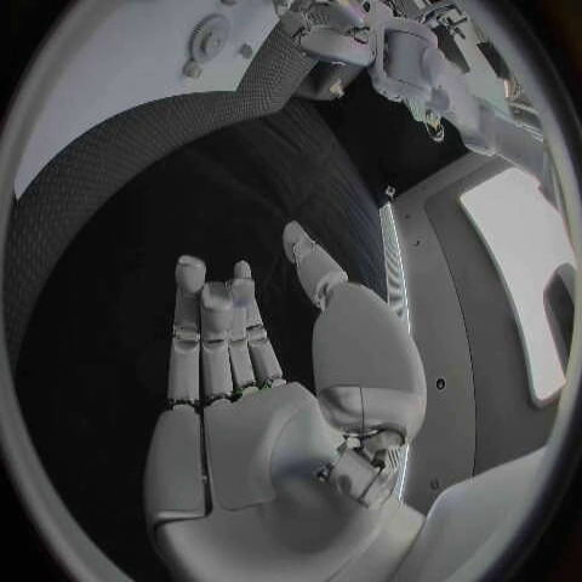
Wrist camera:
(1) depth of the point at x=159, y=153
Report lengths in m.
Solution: 0.19
